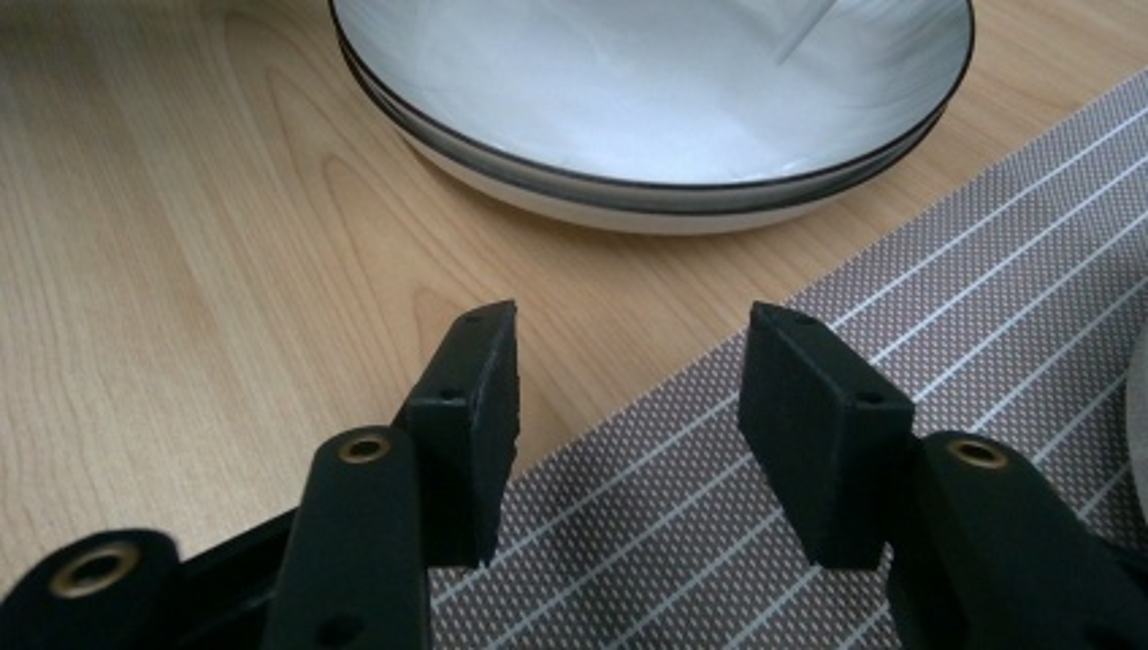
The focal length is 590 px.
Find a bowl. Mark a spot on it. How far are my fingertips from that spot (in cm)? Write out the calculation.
Where the fingertips would meet: at (619, 358), depth ≈ 11.2 cm
Bowl: at (634, 115), depth ≈ 17.9 cm
Ahead = object depth − fingertip depth = 17.9 − 11.2 = 6.7 cm
Right of the fingertips ≈ 1.0 cm
Down from the fingertips ≈ -7.0 cm
Total distance = √(ahead² + right² + down²) = √(6.7² + 1.0² + (-7.0)²) = 9.7 cm
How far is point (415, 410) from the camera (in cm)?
7.1
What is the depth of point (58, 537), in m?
0.119
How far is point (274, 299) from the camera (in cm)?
15.0
